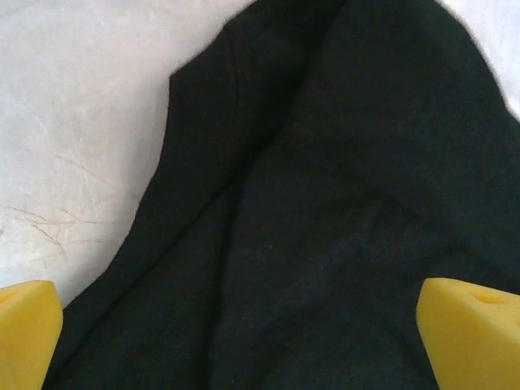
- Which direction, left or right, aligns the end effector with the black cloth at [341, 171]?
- Right, I think.
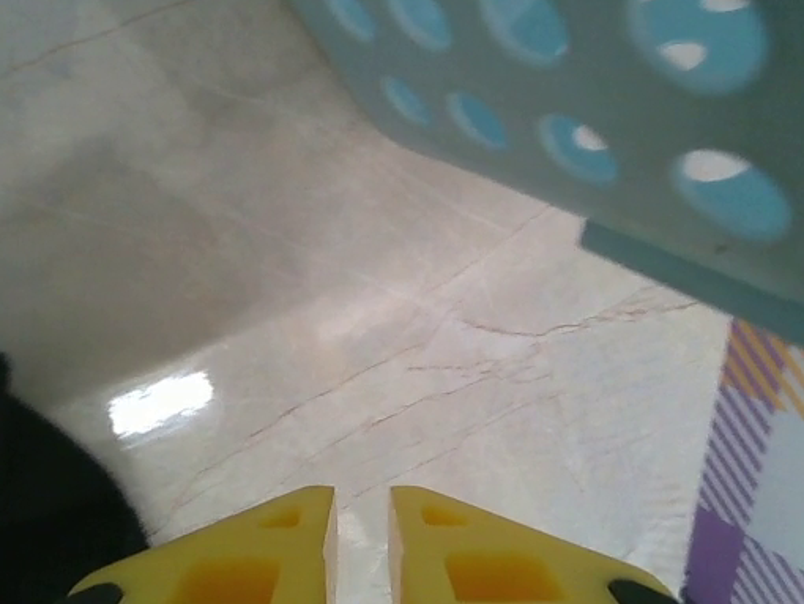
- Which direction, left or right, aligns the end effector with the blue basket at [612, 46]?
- Right, I think.
